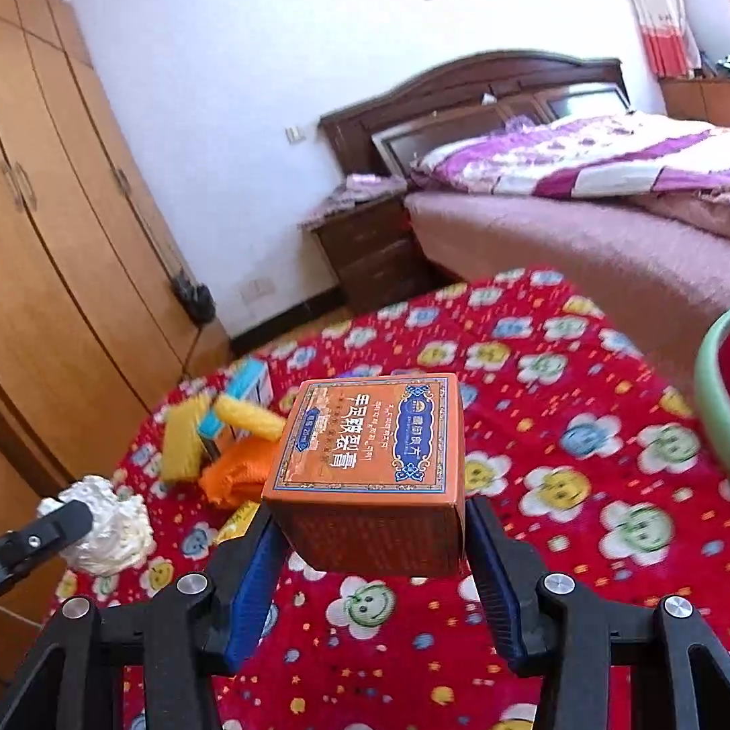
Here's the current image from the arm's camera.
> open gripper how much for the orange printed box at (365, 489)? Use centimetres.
about 4.8 cm
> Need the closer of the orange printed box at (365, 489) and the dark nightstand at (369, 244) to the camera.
the orange printed box
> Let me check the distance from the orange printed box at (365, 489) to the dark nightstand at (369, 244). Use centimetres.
about 180.6 cm
